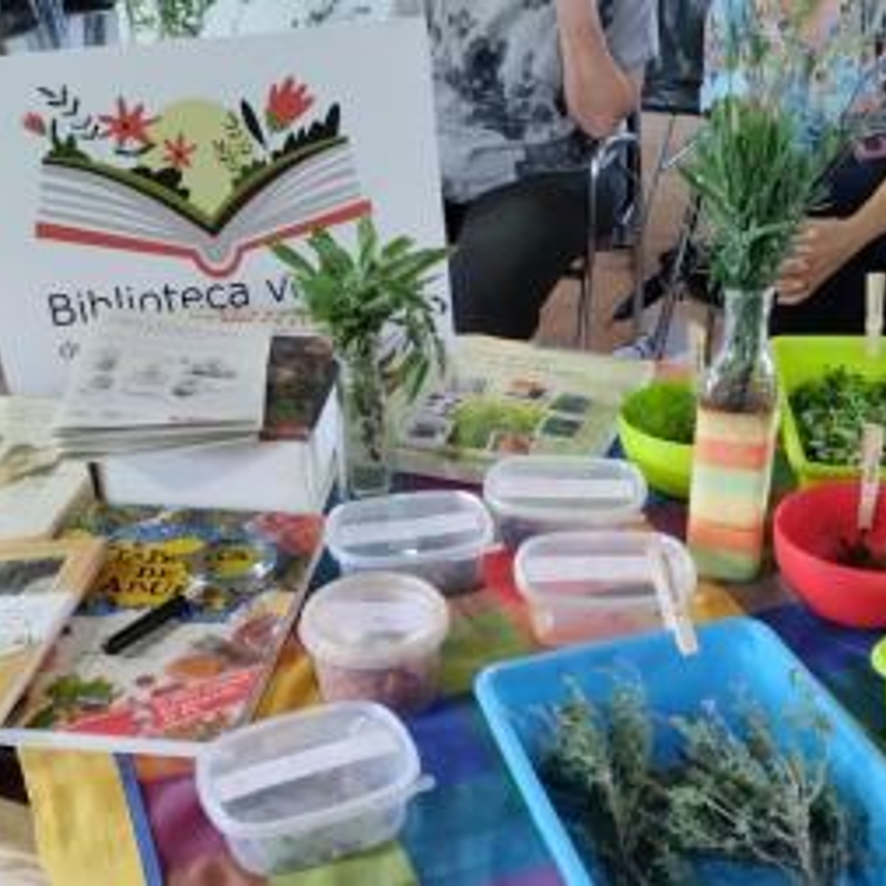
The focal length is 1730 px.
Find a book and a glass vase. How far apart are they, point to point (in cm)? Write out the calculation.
Book: pixel (180, 653), depth ≈ 132.1 cm
Glass vase: pixel (733, 443), depth ≈ 132.3 cm
Offset in the image plane ≈ 45.2 cm
Depth offset = 132.3 − 132.1 = 0.2 cm
Distance = √(offset in the image plane² + depth offset²) = √(45.2² + 0.2²) = 45.2 cm
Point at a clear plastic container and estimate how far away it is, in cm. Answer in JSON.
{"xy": [309, 786], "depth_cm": 116.3}
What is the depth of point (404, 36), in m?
1.57
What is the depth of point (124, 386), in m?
1.47
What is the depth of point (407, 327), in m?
1.47
